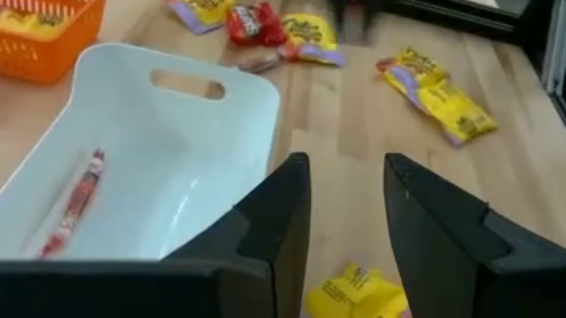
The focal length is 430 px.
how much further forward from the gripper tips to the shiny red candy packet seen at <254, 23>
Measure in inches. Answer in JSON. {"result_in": 15.0}
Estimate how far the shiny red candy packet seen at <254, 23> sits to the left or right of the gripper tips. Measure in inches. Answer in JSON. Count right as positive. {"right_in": -2.9}
